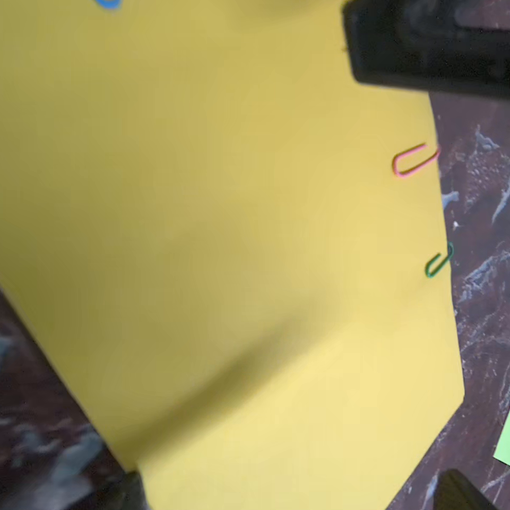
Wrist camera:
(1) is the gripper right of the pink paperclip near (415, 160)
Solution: No
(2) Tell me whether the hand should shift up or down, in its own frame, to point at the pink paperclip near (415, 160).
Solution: Up
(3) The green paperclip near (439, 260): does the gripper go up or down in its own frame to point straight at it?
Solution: Up
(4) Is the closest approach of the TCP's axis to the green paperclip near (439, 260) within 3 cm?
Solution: No
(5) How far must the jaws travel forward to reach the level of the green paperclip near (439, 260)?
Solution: 9.0 cm
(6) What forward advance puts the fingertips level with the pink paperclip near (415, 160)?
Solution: 8.9 cm
